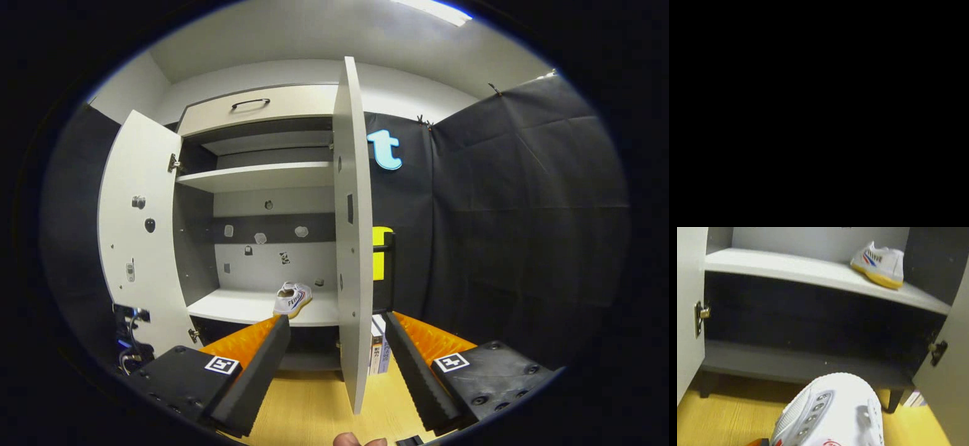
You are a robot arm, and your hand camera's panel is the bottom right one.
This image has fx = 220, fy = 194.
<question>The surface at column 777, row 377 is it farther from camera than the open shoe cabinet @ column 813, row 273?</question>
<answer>Yes</answer>
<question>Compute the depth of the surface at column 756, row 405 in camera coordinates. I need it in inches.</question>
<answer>Maybe 16.9 inches.</answer>
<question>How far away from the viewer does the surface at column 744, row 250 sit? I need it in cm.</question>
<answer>Around 43.6 centimeters.</answer>
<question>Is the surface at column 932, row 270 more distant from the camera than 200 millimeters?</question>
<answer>Yes</answer>
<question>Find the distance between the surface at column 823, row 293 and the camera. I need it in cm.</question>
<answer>Depth: 56.9 centimeters.</answer>
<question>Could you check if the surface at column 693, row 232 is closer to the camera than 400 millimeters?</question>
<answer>Yes</answer>
